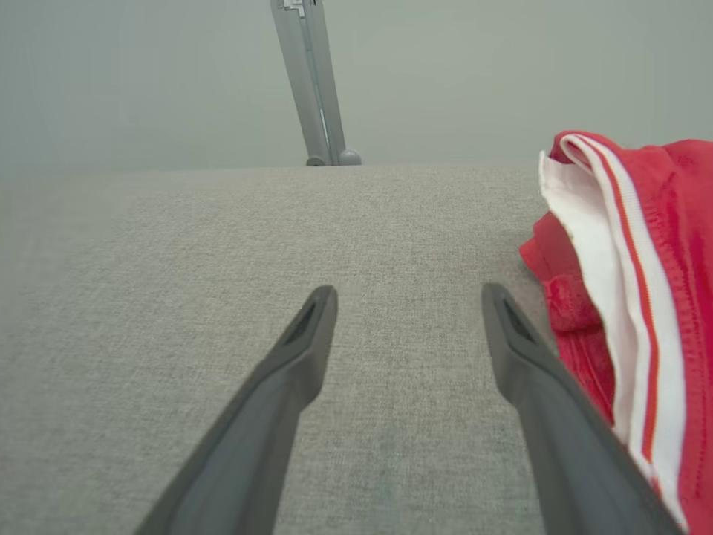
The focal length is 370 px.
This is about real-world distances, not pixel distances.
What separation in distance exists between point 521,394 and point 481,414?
8.1cm

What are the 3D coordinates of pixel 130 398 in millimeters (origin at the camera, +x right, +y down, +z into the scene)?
(-105, 61, 180)

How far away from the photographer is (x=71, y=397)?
0.186m

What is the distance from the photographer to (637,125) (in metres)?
0.564

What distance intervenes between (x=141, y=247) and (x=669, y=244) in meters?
0.310

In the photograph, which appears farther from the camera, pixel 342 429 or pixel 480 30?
pixel 480 30

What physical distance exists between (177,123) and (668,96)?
0.849m

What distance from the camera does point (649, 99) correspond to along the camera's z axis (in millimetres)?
535

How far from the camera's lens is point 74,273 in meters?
0.262

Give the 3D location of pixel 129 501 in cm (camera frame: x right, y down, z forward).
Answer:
(-8.7, 9.0, 14.6)

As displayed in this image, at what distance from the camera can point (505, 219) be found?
0.250 m

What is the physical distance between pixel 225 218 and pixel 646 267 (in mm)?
271

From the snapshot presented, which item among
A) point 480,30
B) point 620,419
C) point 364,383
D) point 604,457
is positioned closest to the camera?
point 604,457

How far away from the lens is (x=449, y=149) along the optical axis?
662 millimetres

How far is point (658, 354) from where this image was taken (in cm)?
10.6

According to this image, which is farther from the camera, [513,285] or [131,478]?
[513,285]

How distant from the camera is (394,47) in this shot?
568 millimetres

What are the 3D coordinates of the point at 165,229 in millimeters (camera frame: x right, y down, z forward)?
(-144, -29, 292)

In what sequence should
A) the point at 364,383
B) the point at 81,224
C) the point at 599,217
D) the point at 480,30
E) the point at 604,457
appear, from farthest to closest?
the point at 480,30 > the point at 81,224 > the point at 364,383 > the point at 599,217 > the point at 604,457

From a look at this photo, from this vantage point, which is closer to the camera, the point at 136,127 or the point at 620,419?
the point at 620,419

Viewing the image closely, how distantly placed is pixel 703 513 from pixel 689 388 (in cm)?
3.6

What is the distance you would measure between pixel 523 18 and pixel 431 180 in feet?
1.300

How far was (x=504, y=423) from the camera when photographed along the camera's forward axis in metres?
0.145
